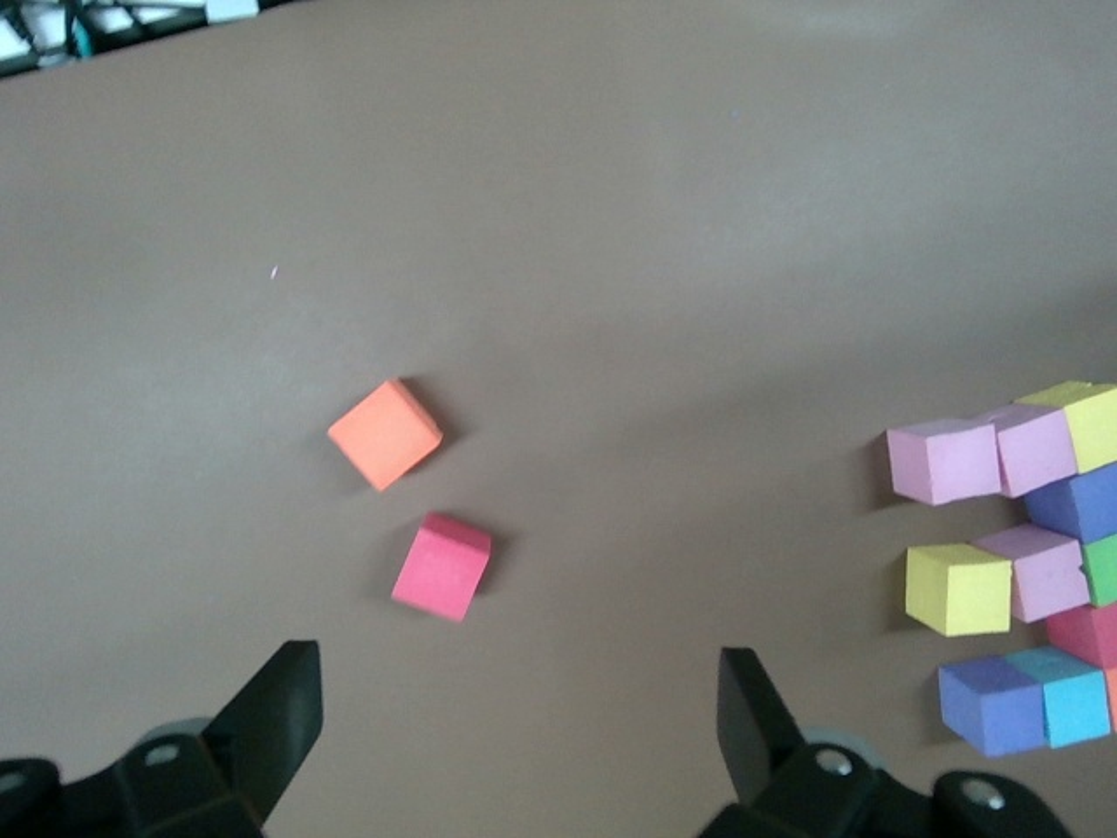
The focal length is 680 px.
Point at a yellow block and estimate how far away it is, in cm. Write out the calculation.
Pixel: (960, 585)
Edge pixels: (959, 543), (959, 634)
Span in pixels = 634 - 543 = 91 px
Actual span ~ 8.4 cm
Depth = focal length * actual span / span in pixels = 680 * 8.4 / 91 = 62.8 cm
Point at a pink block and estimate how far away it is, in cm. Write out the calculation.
Pixel: (1049, 580)
Edge pixels: (1020, 526), (1051, 613)
Span in pixels = sqrt((1051 - 1020)**2 + (613 - 526)**2) = 92 px
Actual span ~ 8.0 cm
Depth = focal length * actual span / span in pixels = 680 * 8.0 / 92 = 59.1 cm
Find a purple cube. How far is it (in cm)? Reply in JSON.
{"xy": [945, 461], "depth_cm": 56.5}
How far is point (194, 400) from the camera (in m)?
0.557
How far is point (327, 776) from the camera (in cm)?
60.3
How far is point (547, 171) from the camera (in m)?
0.566
